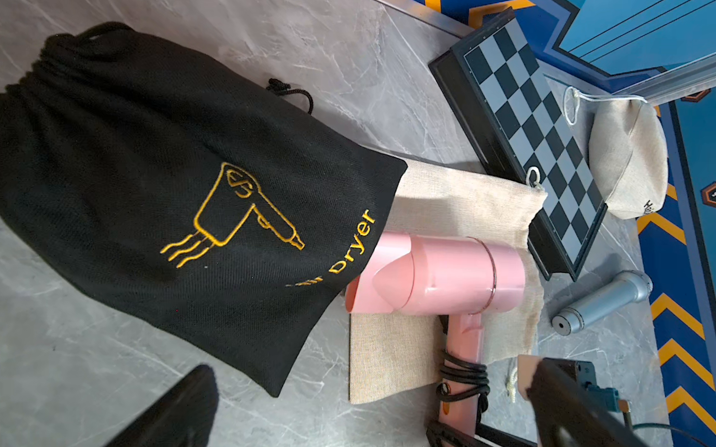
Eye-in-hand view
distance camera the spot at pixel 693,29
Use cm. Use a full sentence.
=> The z-distance from the camera to the spot at pixel 693,29 is 46.7 centimetres.
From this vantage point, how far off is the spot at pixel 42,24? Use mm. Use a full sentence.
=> From the viewpoint of this photo, the spot at pixel 42,24 is 207 millimetres away.
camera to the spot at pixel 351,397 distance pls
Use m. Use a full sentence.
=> The distance between the lens and the spot at pixel 351,397 is 0.284 metres.
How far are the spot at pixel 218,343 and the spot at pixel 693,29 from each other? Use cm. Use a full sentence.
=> The spot at pixel 693,29 lies at a distance from the spot at pixel 218,343 of about 77.1 centimetres.
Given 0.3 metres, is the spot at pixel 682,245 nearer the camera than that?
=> no
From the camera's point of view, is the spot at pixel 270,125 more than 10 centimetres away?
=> yes
